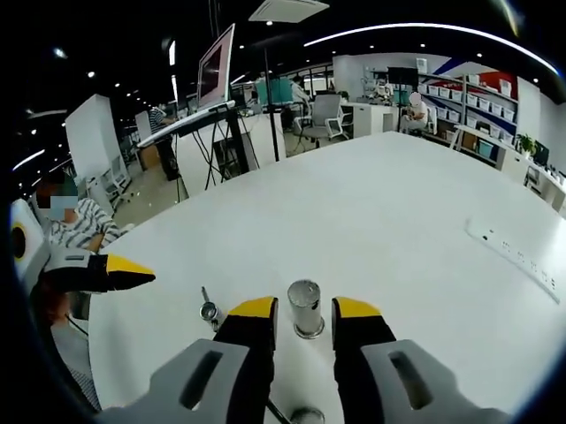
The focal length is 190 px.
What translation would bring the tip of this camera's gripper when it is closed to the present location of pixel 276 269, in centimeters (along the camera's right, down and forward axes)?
(-2.4, -0.3, 7.3)

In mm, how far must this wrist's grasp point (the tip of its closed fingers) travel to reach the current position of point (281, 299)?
49

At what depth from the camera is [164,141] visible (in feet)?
8.071

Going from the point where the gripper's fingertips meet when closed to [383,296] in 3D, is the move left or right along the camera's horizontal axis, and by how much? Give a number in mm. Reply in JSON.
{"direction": "right", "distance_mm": 82}

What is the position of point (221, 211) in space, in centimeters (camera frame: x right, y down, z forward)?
(-12.6, -0.8, 30.6)

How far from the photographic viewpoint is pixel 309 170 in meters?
0.409

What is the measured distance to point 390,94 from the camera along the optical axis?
2993 millimetres

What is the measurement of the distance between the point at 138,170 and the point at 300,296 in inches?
227.48

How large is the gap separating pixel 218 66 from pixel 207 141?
1405 millimetres

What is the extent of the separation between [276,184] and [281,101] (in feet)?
4.555

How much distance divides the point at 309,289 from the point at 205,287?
5.46 inches

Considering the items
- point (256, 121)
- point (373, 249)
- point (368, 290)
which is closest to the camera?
point (368, 290)

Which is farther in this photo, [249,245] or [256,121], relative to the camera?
[256,121]

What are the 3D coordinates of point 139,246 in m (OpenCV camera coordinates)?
(-0.277, 0.055, 0.244)

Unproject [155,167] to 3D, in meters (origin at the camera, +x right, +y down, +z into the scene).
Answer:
(-3.490, -1.216, 3.605)

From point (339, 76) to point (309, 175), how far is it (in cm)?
598.7

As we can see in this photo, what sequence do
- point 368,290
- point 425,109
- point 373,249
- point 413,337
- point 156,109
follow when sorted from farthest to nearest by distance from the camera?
point 425,109
point 156,109
point 373,249
point 368,290
point 413,337

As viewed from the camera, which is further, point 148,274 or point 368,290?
point 368,290

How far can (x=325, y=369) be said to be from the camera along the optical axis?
0.354 ft

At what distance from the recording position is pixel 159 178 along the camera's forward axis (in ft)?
9.396

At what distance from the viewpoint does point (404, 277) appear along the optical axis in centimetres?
16.7

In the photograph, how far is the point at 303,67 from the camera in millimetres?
4421

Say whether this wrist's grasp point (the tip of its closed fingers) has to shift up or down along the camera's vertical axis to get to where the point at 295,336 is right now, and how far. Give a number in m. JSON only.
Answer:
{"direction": "down", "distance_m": 0.041}

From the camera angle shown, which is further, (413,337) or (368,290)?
(368,290)

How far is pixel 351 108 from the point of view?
2.899 m

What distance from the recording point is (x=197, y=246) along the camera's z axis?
0.784 ft

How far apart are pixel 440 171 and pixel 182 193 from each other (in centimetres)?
257.3
